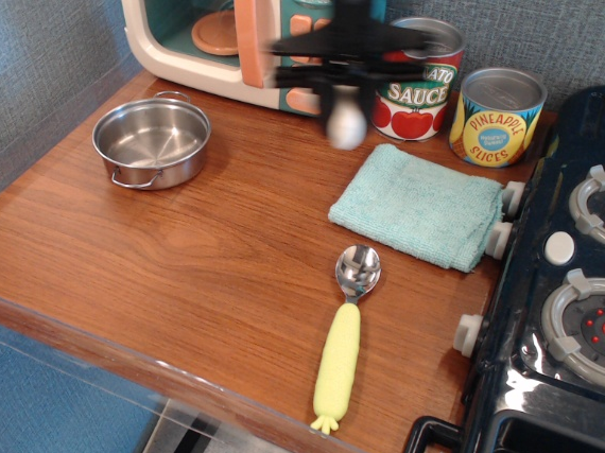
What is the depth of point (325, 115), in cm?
42.8
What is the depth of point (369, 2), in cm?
36.7
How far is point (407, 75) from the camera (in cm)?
41.1
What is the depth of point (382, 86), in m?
0.407
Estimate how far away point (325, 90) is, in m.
0.412
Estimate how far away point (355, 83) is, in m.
0.418
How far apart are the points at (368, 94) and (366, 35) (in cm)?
4.1
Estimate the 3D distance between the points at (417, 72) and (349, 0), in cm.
7.1
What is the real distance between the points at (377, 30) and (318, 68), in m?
0.043
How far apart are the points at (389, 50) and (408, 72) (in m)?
0.025
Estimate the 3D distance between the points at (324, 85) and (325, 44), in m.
0.025
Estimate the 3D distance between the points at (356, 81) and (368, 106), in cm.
1.8
